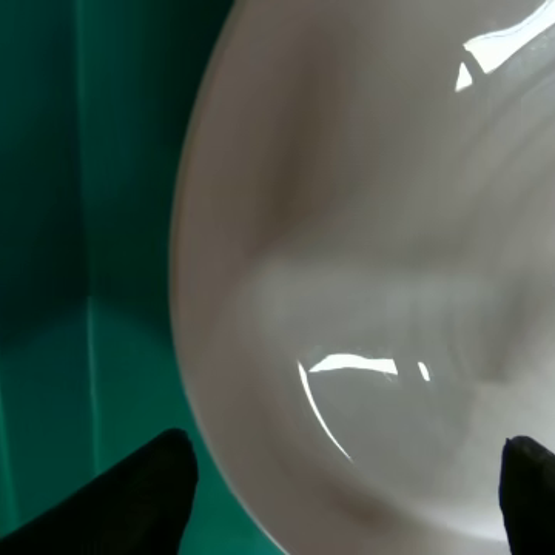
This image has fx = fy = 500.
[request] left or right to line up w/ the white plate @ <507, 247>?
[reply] Right.
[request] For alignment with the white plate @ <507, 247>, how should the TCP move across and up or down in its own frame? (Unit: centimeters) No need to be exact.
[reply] Right 3 centimeters; up 4 centimeters.
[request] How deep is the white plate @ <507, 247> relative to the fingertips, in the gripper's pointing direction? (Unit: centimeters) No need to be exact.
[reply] About 2 centimeters.
